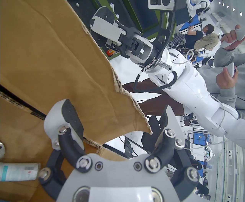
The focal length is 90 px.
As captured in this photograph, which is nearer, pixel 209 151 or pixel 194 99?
pixel 194 99

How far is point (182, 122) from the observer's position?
4.297m

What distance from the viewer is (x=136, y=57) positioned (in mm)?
184

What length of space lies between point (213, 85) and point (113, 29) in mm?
687

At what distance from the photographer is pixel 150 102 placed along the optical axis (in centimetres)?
84.5

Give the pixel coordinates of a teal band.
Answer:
[4,173]

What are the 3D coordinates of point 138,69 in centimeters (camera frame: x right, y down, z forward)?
(35.3, -59.3, 168.8)

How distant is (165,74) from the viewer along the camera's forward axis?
25.9cm

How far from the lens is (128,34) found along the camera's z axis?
151 millimetres

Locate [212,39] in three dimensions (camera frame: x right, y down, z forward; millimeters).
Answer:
(2151, -1455, 1879)

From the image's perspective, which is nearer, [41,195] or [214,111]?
[41,195]

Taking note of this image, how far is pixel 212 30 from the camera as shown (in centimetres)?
183.7

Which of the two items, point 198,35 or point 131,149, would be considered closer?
point 131,149

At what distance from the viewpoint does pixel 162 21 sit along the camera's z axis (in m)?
0.181

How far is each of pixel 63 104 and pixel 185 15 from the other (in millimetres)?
1218

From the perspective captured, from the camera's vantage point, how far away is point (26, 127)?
0.716ft

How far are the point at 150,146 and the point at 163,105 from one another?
574 mm

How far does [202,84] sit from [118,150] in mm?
784
